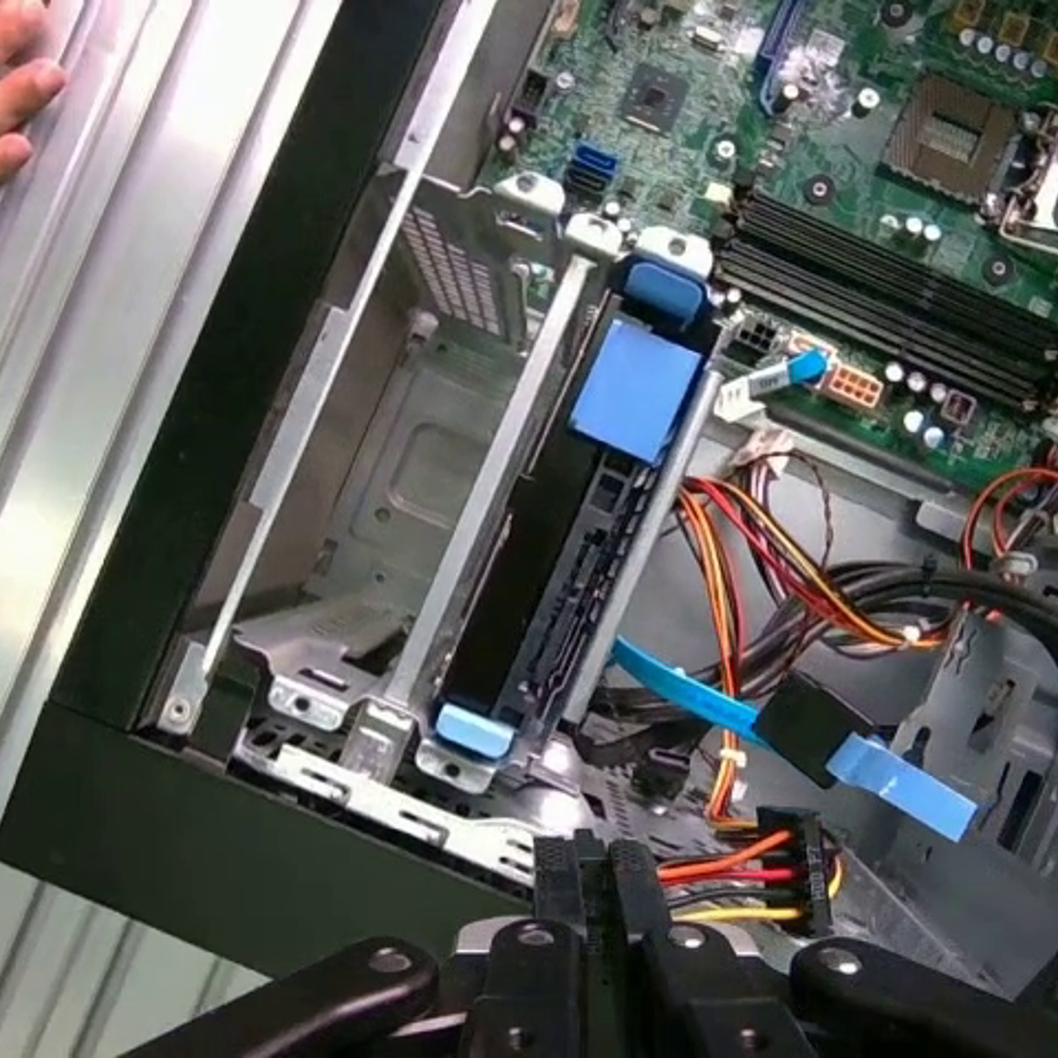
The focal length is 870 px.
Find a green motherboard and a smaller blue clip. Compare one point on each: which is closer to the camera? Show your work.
Green motherboard: pixel (876, 197), depth ~ 33.3 cm
Smaller blue clip: pixel (472, 726), depth ~ 18.9 cm
Comparison: 18.9 < 33.3
Closer: smaller blue clip
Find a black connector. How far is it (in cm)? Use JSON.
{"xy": [787, 851], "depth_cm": 17.2}
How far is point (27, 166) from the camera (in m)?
0.35
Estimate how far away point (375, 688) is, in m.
0.20
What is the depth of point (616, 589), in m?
0.20
